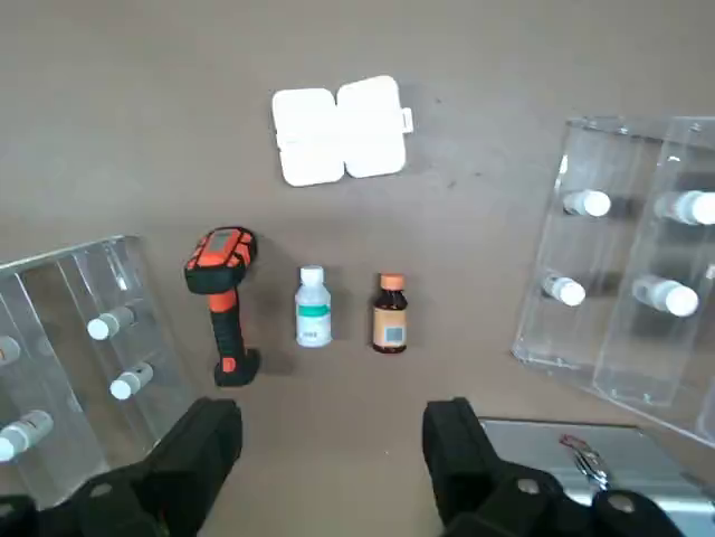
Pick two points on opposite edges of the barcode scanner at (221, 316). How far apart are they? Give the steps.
Physical size ≈ 19.8 cm
Edges: (220, 228), (223, 386)
Size in pixels = √((223 - 220)² + (386 - 228)²) = 158 px
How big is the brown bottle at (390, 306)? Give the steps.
Physical size ≈ 10.0 cm
Edges: (389, 353), (391, 274)
Size in pixels = √((391 - 389)² + (353 - 274)²) = 79 px
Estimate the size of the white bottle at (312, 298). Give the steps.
Physical size ≈ 10.3 cm
Edges: (311, 265), (314, 347)
Size in pixels = √((314 - 311)² + (347 - 265)²) = 82 px
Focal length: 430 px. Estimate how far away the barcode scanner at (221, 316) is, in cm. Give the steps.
Distance = focal length · physical size / size in pixels = 430 · 19.8 / 158 = 53.9 cm
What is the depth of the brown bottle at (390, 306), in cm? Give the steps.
Distance = focal length · physical size / size in pixels = 430 · 10.0 / 79 = 54.4 cm
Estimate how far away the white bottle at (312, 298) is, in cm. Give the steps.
Distance = focal length · physical size / size in pixels = 430 · 10.3 / 82 = 54.0 cm
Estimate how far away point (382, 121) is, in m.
0.51
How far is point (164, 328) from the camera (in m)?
0.60
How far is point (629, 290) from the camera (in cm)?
55.1
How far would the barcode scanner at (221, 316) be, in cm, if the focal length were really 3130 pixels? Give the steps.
Distance = focal length · physical size / size in pixels = 3130 · 19.8 / 158 = 392.2 cm
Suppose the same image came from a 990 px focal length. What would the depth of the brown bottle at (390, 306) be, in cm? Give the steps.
Distance = focal length · physical size / size in pixels = 990 · 10.0 / 79 = 125.3 cm
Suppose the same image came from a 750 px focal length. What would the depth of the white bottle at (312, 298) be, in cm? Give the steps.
Distance = focal length · physical size / size in pixels = 750 · 10.3 / 82 = 94.2 cm
